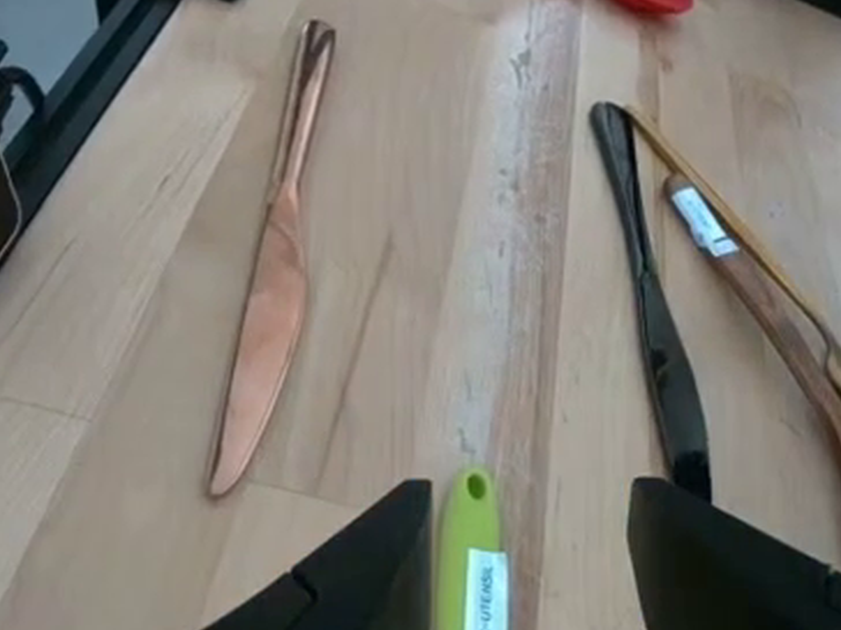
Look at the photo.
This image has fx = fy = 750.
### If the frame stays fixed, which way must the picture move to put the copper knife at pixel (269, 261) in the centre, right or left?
right

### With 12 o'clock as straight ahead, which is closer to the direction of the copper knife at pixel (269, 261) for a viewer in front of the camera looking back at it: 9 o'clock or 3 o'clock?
3 o'clock

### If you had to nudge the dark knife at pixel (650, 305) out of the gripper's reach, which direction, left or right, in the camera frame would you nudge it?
right

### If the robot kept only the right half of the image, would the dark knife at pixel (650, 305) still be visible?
yes

